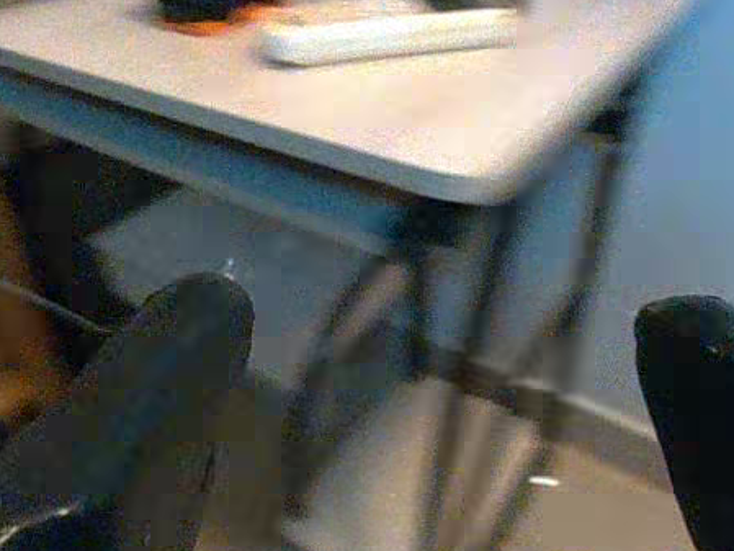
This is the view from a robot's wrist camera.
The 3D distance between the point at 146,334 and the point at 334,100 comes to 26.1cm.
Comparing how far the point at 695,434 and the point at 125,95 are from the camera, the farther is the point at 125,95.
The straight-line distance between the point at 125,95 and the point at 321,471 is 69.4cm.
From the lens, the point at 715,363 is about 7.8cm away.
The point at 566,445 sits 105.2cm from the camera.
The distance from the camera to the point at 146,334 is 7.8cm.
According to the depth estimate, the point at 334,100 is 32.1cm from the camera.
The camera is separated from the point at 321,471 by 94.1cm.
